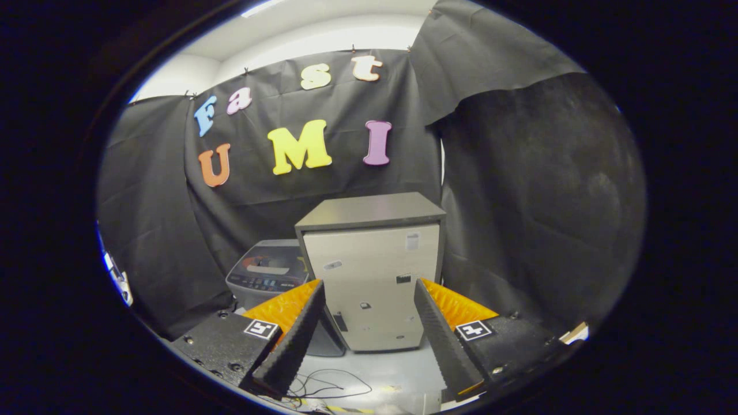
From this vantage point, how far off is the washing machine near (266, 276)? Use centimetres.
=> 56.8 cm
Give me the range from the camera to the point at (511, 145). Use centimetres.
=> 45.0 cm
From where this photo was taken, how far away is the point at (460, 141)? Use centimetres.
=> 75.4 cm
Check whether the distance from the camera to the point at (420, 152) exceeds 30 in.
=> yes
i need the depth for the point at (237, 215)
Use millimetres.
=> 1059 mm
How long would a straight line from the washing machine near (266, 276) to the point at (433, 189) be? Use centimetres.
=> 95.1 cm
